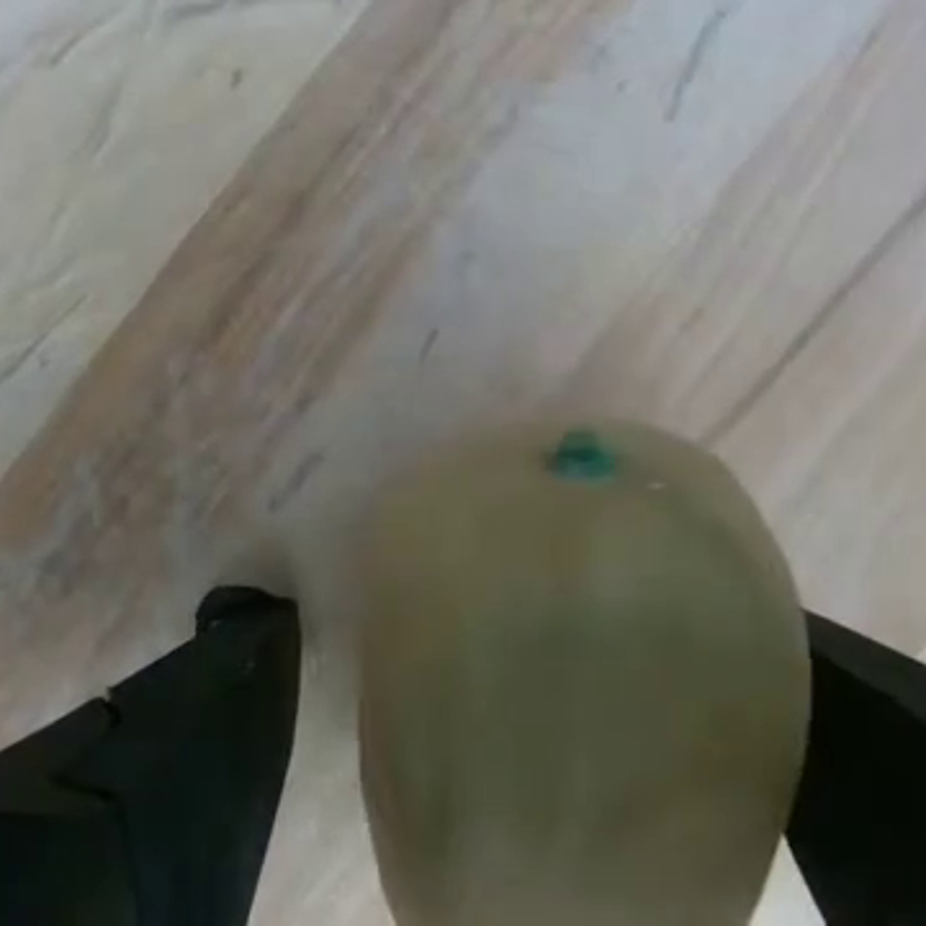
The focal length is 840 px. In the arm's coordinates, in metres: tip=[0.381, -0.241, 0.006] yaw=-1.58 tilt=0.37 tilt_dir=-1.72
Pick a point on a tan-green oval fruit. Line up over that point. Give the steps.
Tan-green oval fruit: at (587, 682)
Where the gripper would land: (502, 616)
Error right in the picture ≈ -0.007 m (measured in the arm's xy plane; from this camera angle, the point appears right of the landing spot)
Error up in the picture ≈ 0.014 m (measured in the arm's xy plane; from this camera angle, the point appears below the landing spot)
Picture right, in the arm's axes = (cos(yaw), sin(yaw)) = (cos(-1.58), sin(-1.58)) = (-0.009, -1.000)
Picture up, in the arm's axes = (-sin(yaw), cos(yaw)) = (1.000, -0.009)
Move = error right × picture right + error up × picture up = -0.007 × (-0.009, -1.000) + 0.014 × (1.000, -0.009) = (0.014, 0.007) m
New position = tip + move = (0.381, -0.241) + (0.014, 0.007) = (0.395, -0.234) m
Length of the move = √(0.014² + 0.007²) = 0.016 m
Already lined up (within 0.02 m)? 0.016 < 0.02, so yes
